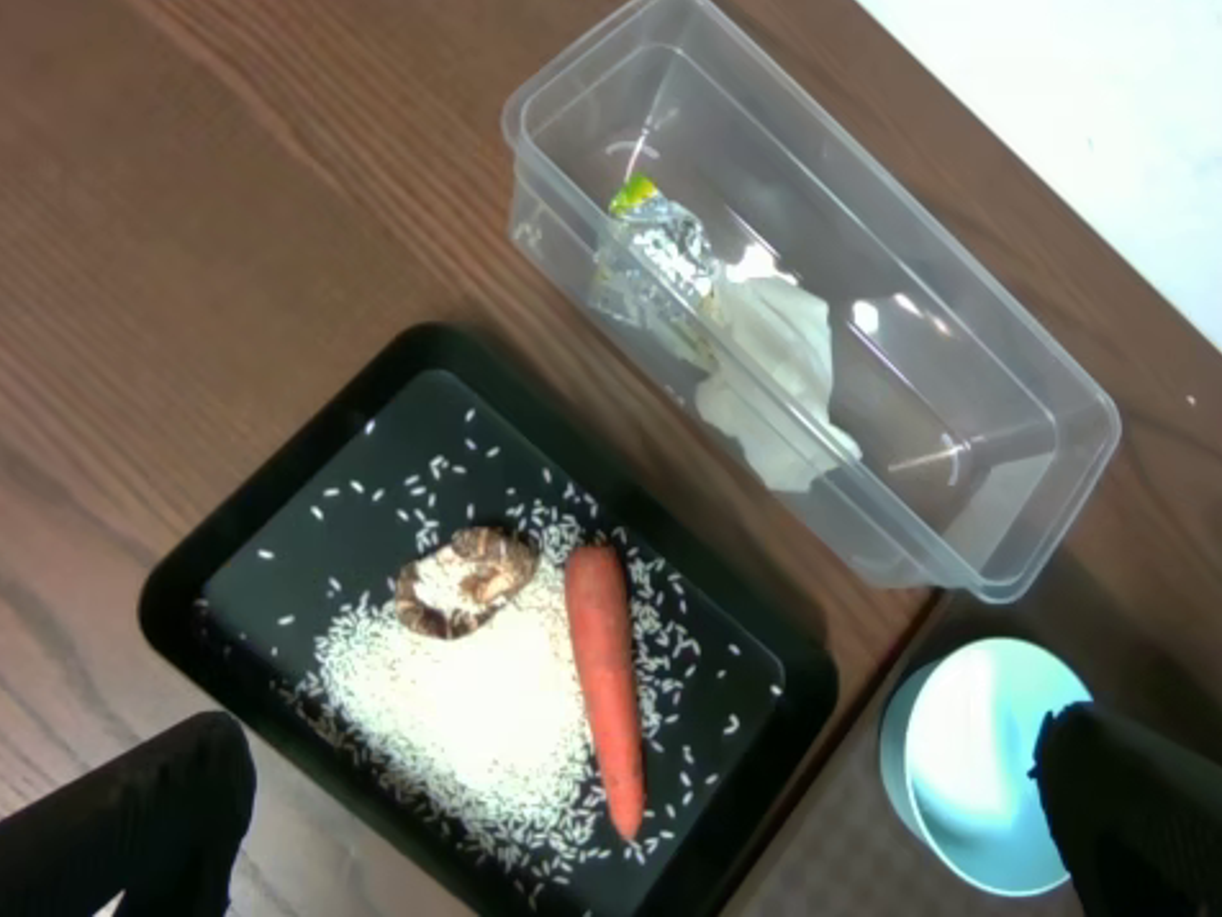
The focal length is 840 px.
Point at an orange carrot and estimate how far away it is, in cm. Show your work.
Pixel: (599, 610)
Edges: (590, 549), (628, 839)
Size in pixels = sqrt((628 - 590)^2 + (839 - 549)^2) = 292 px
True size ≈ 13.4 cm
Depth = focal length * true size / size in pixels = 840 * 13.4 / 292 = 38.5 cm
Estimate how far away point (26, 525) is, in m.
0.36
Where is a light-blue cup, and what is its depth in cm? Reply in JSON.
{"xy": [969, 710], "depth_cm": 45.0}
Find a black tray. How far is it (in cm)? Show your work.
Pixel: (440, 394)
Edges: (275, 457), (743, 846)
Size in pixels = sqrt((743 - 275)^2 + (846 - 457)^2) = 609 px
True size ≈ 28.7 cm
Depth = focal length * true size / size in pixels = 840 * 28.7 / 609 = 39.6 cm
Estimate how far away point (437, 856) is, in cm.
36.8
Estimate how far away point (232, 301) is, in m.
0.40
